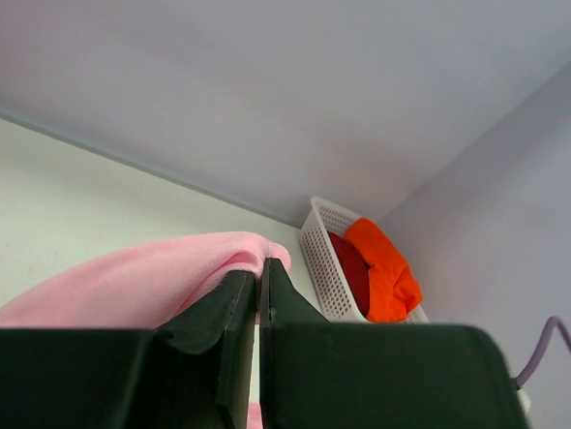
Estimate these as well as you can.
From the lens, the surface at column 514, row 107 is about 34.9 inches away.
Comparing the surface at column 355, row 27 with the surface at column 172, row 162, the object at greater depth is the surface at column 172, row 162.
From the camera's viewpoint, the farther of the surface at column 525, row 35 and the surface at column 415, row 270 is the surface at column 415, row 270.
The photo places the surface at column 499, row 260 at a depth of 31.9 inches.
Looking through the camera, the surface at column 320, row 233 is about 32.5 inches away.
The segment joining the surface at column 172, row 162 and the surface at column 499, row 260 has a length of 28.2 inches.
